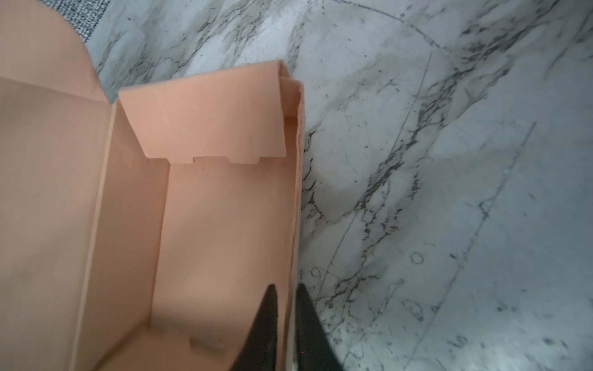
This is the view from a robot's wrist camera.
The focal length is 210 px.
<question>How far back from the lens is point 163,217?</question>
<answer>14.9cm.</answer>
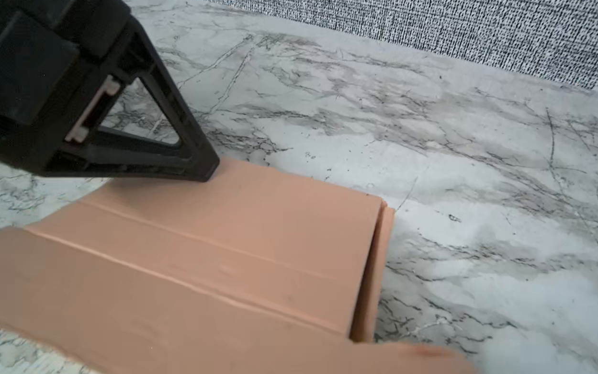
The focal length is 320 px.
<question>How far back from the lens is point 546,204?</question>
<answer>23.9cm.</answer>
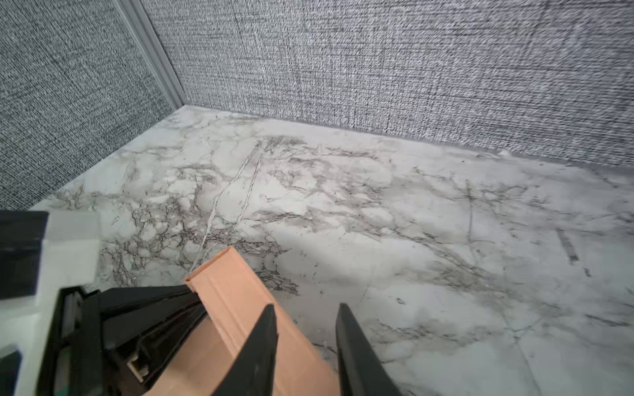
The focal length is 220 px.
<question>How far back from the lens is point 406,187?</question>
<answer>34.3cm.</answer>
